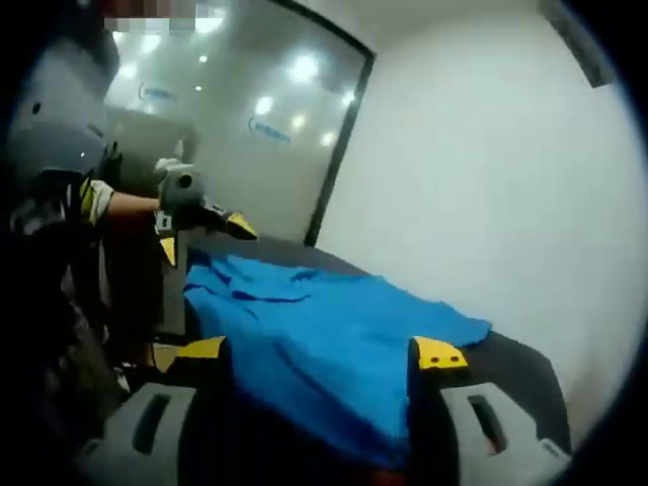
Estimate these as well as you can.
(1) Depth reading at pixel (475, 132)? I need it in cm.
Solution: about 59.3 cm
(2) Depth reading at pixel (398, 120)? I need it in cm.
Solution: about 92.1 cm
(3) Depth reading at pixel (350, 159)? I need it in cm.
Solution: about 116.1 cm
(4) Depth reading at pixel (421, 171)? I need it in cm.
Solution: about 78.8 cm
(5) Depth reading at pixel (456, 108)? I need it in cm.
Solution: about 66.2 cm
(6) Depth reading at pixel (295, 188)? I need it in cm.
Solution: about 117.2 cm
(7) Less than 38 cm from the camera: is that where pixel (455, 142) is?
Solution: no
(8) need distance pixel (350, 159) to pixel (421, 171)
I need it in cm.
Solution: about 48.5 cm
